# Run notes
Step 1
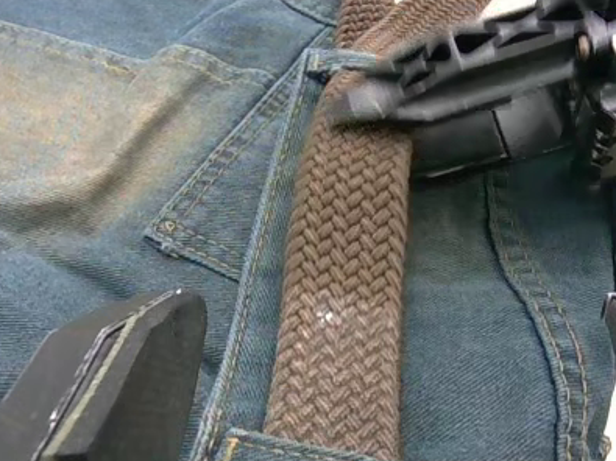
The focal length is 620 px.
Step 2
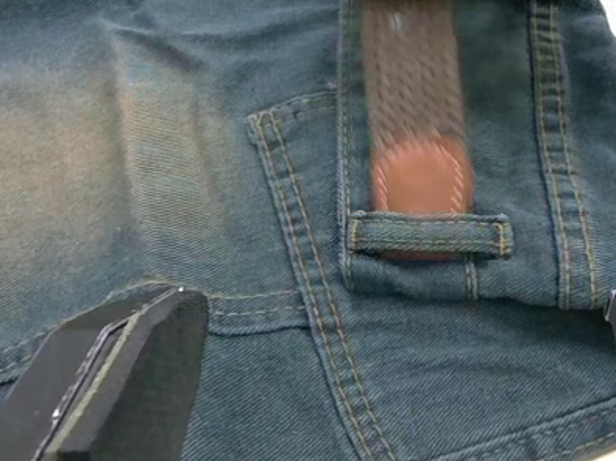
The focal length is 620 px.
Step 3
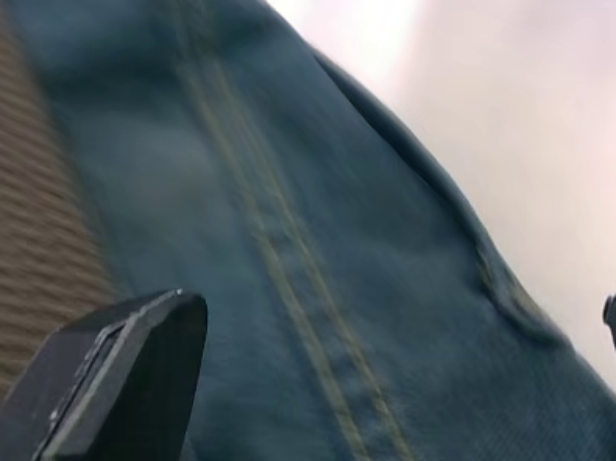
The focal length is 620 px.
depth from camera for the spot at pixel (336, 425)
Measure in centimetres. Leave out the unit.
11.9
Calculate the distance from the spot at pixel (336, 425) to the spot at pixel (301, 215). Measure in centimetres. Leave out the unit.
5.5
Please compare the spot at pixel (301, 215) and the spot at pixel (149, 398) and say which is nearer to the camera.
spot at pixel (149, 398)
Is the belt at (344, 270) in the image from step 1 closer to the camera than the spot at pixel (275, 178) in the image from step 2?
Yes.
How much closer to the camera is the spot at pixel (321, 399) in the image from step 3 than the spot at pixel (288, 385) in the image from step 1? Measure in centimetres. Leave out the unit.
2.8
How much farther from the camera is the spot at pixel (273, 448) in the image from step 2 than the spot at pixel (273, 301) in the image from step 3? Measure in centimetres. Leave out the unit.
4.8
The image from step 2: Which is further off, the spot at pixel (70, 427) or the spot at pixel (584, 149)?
spot at pixel (584, 149)
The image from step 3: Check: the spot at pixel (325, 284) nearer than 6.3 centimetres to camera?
No.
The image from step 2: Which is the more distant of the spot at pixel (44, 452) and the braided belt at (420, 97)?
braided belt at (420, 97)
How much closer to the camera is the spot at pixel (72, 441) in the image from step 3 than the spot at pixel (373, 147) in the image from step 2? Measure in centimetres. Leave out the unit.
16.1
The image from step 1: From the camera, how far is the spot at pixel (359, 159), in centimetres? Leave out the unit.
18.9
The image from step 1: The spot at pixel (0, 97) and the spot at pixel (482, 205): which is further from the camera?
spot at pixel (0, 97)
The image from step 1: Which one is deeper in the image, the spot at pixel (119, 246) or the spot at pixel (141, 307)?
spot at pixel (119, 246)
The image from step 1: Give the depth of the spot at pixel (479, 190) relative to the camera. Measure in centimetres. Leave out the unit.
21.4
